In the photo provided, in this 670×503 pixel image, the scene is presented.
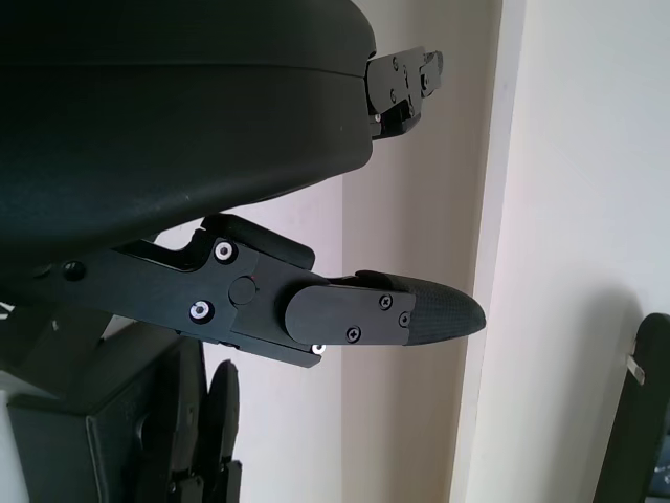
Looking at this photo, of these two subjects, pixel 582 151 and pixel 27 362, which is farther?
pixel 582 151

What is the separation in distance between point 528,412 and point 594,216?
0.360 m

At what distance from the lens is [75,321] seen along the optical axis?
0.131m

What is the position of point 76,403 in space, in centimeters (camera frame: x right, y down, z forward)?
(-9.0, 5.5, 14.2)

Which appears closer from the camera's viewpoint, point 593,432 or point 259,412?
point 259,412

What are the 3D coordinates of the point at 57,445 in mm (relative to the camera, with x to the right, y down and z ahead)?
(-97, 69, 142)

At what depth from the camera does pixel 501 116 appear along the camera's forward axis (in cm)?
47.1

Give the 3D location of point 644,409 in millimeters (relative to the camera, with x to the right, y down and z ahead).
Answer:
(489, 254, 641)

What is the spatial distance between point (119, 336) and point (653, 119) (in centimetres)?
67.7

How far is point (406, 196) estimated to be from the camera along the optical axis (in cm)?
55.6

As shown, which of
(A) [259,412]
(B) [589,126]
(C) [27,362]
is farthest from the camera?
(B) [589,126]

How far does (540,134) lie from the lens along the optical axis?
1.851ft

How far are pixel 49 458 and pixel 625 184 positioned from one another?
0.698 metres

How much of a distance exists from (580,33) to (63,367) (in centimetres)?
63.8

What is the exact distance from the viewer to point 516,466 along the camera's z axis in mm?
765

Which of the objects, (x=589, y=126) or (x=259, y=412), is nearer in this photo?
(x=259, y=412)

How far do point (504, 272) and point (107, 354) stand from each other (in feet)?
1.929

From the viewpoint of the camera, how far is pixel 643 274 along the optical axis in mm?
627

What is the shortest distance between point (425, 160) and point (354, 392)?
38.1 cm

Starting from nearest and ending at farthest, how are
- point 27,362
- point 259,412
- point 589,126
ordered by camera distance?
1. point 27,362
2. point 259,412
3. point 589,126

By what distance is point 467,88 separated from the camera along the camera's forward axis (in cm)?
49.2

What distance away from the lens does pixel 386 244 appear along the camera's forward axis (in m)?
0.586

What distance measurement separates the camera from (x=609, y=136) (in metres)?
0.560
